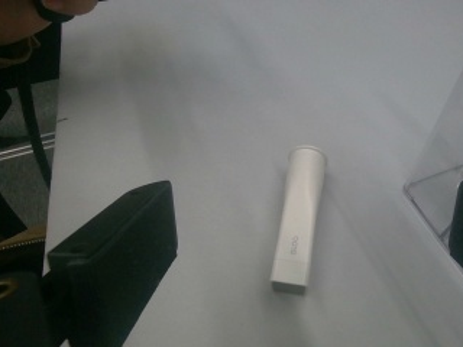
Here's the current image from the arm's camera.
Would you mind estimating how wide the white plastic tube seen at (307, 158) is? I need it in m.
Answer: 0.018 m.
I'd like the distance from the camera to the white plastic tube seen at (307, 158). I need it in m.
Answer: 0.200 m.
